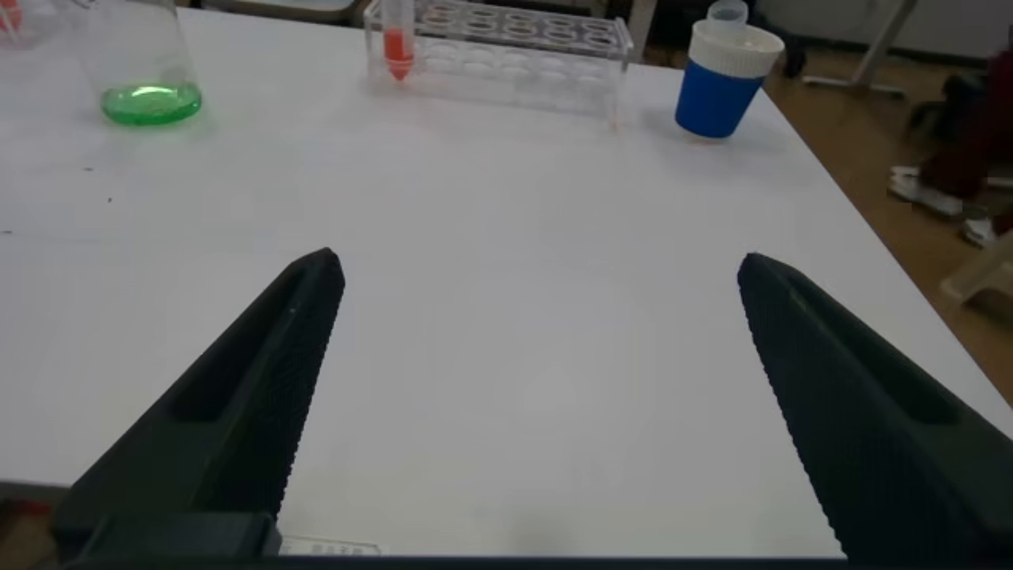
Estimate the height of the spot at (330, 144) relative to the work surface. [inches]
roughly 0.0 in

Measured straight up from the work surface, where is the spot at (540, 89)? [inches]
roughly 0.7 in

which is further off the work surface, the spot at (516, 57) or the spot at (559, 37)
the spot at (559, 37)

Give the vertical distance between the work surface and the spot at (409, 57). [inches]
roughly 1.4 in

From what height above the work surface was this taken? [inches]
roughly 9.0 in

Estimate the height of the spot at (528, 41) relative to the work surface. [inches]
roughly 2.4 in

